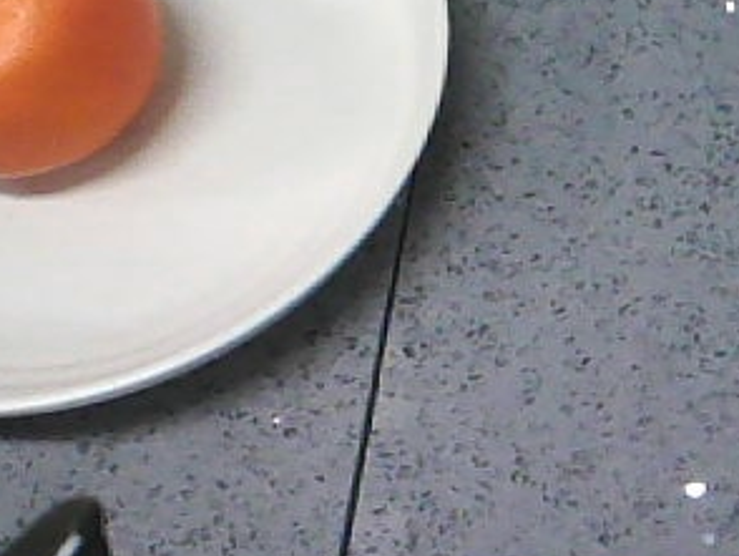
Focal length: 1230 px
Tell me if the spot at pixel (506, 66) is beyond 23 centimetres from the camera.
yes

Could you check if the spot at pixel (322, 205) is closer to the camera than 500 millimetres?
yes

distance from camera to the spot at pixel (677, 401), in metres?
0.269

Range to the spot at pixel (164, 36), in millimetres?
344

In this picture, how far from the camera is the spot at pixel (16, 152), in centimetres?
29.2

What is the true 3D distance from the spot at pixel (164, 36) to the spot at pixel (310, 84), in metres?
0.047

